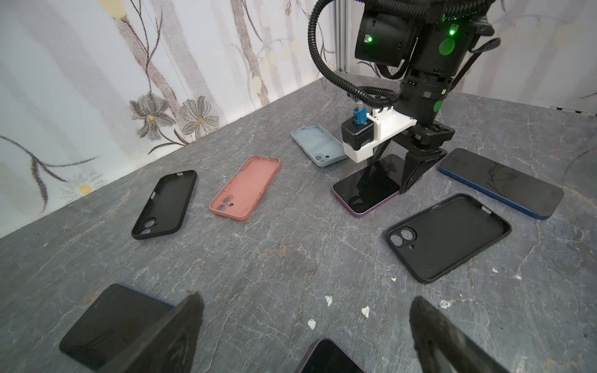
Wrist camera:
Roughly how far is the point at [213, 151] from the point at [487, 312] in the actual scene?
Answer:
approximately 53.0 cm
What's the z-distance of the point at [231, 229] from the camera?
Answer:
approximately 32.6 cm
What distance separates the point at [487, 312] from the camera?
Answer:
approximately 21.3 cm
Does the gap between the lens and the point at [395, 117] exceed 65 cm?
Answer:
no
